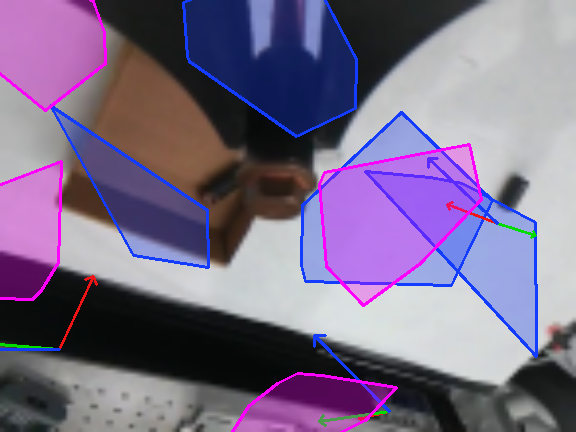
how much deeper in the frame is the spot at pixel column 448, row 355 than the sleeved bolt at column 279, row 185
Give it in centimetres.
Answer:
48.3
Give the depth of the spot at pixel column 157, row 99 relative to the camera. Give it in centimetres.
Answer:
33.1
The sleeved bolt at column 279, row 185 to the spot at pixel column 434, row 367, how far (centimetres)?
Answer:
56.6
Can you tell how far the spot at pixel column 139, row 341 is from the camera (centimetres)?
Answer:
46.3
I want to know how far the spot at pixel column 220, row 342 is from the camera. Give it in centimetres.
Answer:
51.8
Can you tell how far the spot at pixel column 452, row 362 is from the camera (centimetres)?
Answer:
59.0
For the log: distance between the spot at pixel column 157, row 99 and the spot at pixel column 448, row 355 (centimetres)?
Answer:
47.7
